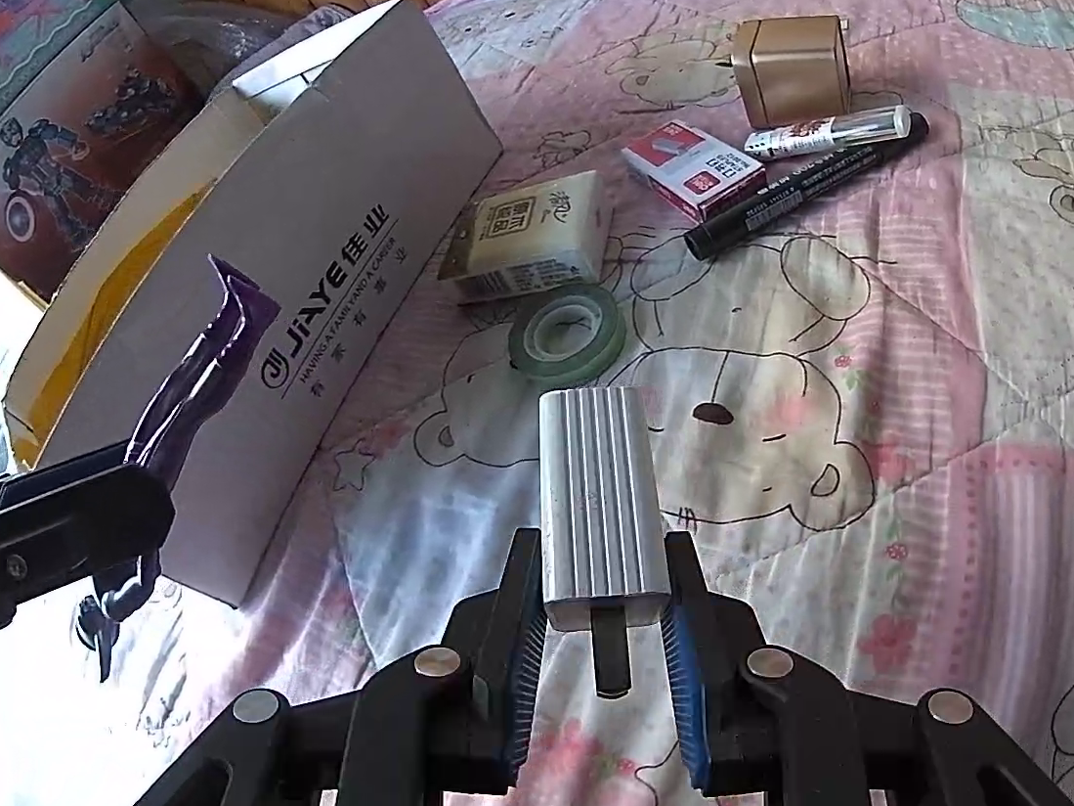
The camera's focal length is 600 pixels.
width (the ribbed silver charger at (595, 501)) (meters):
0.021
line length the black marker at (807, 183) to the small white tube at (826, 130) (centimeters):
3.0
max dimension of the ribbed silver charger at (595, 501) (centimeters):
6.0
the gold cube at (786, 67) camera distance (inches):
9.6
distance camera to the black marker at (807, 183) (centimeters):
23.5
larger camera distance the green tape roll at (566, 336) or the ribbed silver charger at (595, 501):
green tape roll
